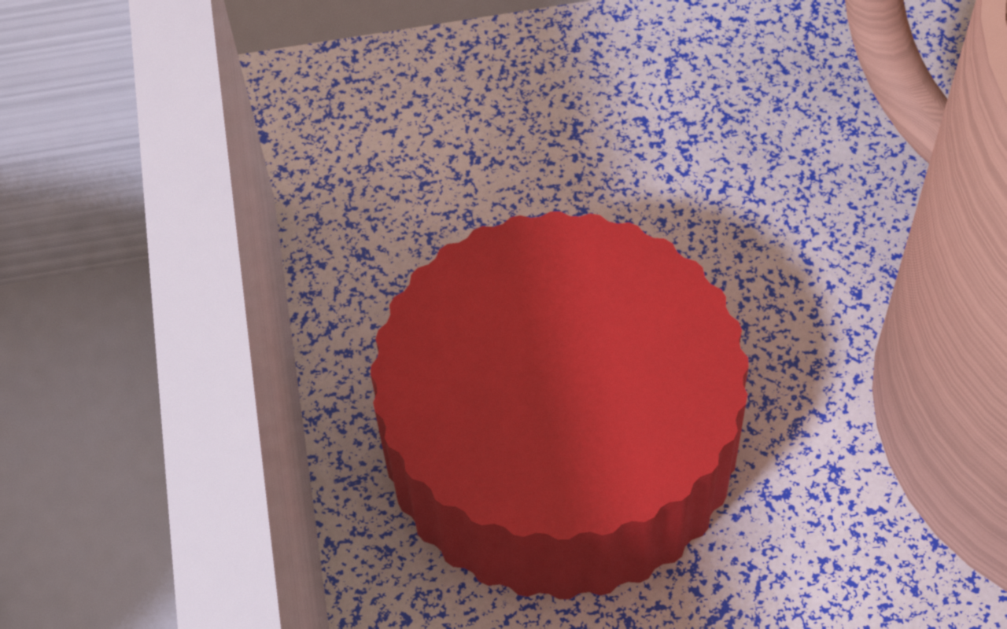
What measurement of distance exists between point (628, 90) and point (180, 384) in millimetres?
144

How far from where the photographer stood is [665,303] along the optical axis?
11.14 inches

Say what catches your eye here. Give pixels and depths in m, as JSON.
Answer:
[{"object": "cap", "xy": [560, 402], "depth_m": 0.274}]

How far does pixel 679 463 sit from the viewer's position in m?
0.268

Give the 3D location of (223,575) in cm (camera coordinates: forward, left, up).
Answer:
(20.5, 3.3, -3.1)

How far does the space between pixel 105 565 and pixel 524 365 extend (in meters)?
0.076

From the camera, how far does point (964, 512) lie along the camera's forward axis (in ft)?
0.893

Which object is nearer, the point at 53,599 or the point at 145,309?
the point at 53,599

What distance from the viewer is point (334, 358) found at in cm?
30.7

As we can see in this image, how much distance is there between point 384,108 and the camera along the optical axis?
1.103 feet

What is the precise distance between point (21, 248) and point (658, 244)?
0.112 meters

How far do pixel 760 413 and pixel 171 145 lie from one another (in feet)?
0.377

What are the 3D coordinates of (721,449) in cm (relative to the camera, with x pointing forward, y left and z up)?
(26.9, -3.4, -2.1)

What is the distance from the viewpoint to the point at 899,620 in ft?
0.911

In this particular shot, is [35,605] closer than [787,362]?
Yes

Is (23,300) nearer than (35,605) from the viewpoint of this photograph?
No

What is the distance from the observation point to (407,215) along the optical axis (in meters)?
0.323

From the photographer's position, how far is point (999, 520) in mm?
265
